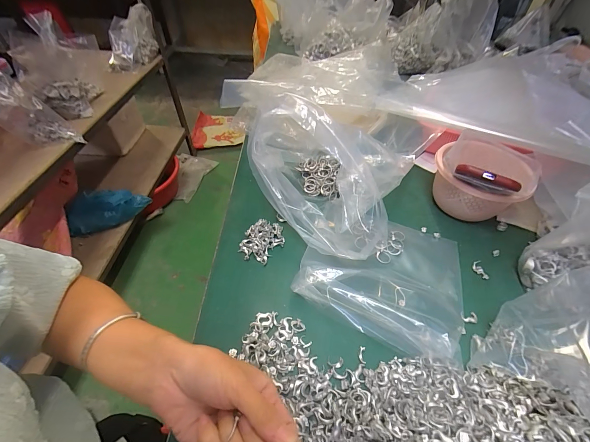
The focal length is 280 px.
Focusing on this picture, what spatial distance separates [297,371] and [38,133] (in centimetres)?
98.8

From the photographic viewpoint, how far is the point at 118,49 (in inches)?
47.63

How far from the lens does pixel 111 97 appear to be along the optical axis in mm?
1011

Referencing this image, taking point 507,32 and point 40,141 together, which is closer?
point 40,141

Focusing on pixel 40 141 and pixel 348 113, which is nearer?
pixel 348 113

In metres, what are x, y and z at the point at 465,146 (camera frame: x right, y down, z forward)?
(0.288, -0.125, 0.471)

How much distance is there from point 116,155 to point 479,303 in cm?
158.3

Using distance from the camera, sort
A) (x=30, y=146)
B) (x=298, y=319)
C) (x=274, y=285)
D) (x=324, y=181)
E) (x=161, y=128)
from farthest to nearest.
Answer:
(x=161, y=128), (x=30, y=146), (x=324, y=181), (x=274, y=285), (x=298, y=319)

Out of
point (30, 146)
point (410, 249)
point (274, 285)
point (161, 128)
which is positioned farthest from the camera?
point (161, 128)

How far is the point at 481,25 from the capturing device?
0.708 m

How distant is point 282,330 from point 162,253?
3.602 ft

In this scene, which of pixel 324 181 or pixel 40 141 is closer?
pixel 324 181

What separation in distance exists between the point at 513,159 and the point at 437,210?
0.135m

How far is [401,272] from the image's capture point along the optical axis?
405 mm

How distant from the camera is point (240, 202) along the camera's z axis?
50.1cm

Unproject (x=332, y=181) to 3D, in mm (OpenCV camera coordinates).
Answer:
(71, -76, 532)

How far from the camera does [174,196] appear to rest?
1.474 meters

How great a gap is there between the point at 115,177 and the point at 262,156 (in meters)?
1.325

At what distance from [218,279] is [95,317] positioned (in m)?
0.151

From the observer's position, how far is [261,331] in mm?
344

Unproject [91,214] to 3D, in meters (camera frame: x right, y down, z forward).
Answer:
(-0.763, -0.023, 1.047)

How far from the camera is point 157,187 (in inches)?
52.29

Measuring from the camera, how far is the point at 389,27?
89.0 centimetres
